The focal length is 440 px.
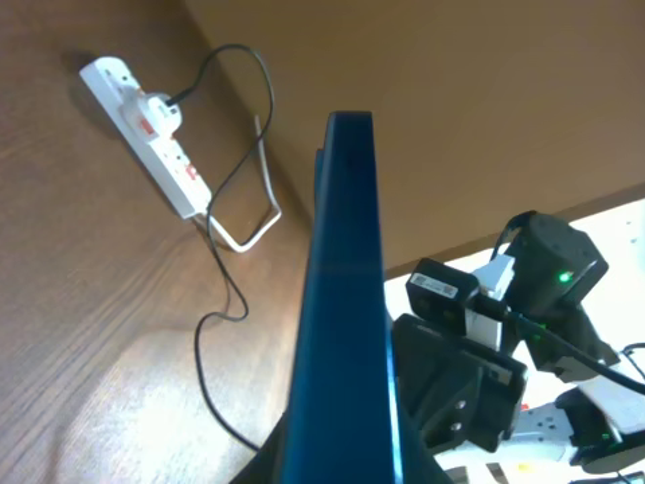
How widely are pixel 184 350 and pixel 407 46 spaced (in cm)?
65.6

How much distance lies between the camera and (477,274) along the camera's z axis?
26.7 cm

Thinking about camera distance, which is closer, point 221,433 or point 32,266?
point 32,266

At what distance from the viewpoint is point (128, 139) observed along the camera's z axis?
543mm

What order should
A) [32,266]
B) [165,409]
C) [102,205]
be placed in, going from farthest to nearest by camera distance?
[102,205] → [165,409] → [32,266]

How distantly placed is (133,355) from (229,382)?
0.144 m

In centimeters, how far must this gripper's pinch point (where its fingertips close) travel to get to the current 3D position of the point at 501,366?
22.6

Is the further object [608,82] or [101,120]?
[608,82]

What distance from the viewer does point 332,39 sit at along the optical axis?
0.830 metres

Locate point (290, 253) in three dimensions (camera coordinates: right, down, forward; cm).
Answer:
(-5.9, 2.2, 85.0)

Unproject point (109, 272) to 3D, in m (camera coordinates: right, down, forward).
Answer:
(-0.210, 0.030, 0.448)

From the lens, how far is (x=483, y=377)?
0.291 meters

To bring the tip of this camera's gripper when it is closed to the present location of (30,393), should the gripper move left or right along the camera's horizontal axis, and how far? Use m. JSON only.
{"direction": "left", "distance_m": 0.223}

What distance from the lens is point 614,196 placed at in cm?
86.7

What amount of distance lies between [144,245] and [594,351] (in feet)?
1.521

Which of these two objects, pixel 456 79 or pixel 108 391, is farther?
pixel 456 79

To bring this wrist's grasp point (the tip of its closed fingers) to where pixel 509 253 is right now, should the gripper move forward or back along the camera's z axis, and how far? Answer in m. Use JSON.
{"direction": "forward", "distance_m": 0.229}

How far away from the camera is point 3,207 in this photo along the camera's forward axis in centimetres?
37.9

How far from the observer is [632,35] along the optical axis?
0.718 m

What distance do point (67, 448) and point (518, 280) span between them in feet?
1.199

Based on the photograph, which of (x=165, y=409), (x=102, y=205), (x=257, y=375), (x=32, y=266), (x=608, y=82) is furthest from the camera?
(x=608, y=82)

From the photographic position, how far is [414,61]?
2.675ft

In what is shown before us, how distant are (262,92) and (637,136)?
75.3 cm

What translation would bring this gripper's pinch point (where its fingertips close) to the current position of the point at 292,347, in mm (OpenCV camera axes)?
(-54, 135, 612)

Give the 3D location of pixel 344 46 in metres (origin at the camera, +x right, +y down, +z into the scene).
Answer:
(0.043, -0.373, 0.830)

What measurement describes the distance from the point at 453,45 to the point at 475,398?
705mm

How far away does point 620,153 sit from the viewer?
826 millimetres
